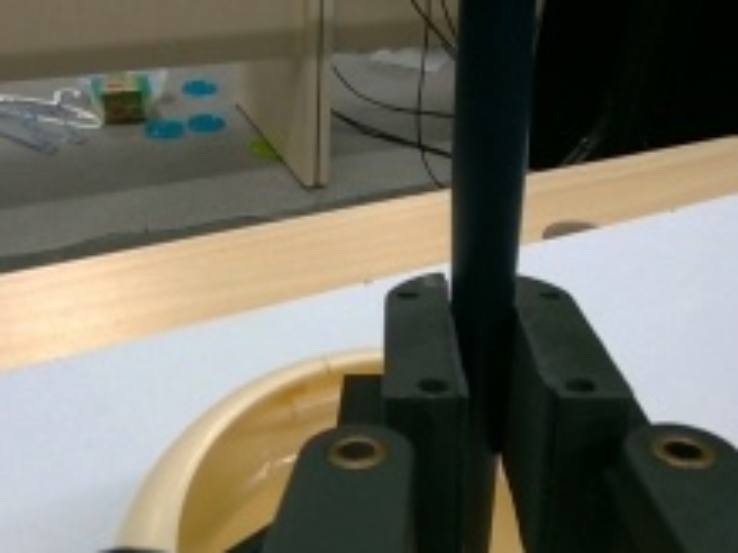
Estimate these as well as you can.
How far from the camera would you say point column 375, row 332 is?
317 millimeters
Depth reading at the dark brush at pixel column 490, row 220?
90 millimeters
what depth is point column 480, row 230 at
91 millimeters
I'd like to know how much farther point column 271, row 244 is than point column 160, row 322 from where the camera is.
60 millimeters
